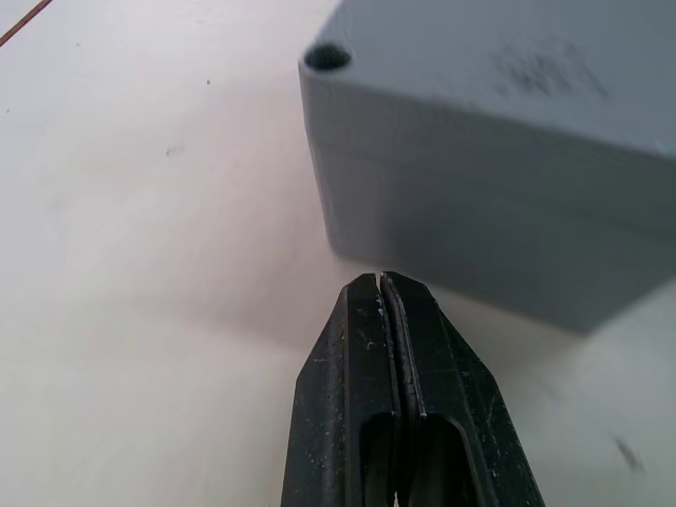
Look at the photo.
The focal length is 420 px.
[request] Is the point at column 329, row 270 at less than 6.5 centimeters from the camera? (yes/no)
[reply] no
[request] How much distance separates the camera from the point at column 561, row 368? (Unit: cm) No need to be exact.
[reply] 9 centimeters from the camera.
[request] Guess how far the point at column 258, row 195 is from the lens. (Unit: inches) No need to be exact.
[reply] Somewhere near 5 inches.
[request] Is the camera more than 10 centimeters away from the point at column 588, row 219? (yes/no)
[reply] no
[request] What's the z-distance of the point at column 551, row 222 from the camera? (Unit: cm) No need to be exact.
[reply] I'd say 7 centimeters.
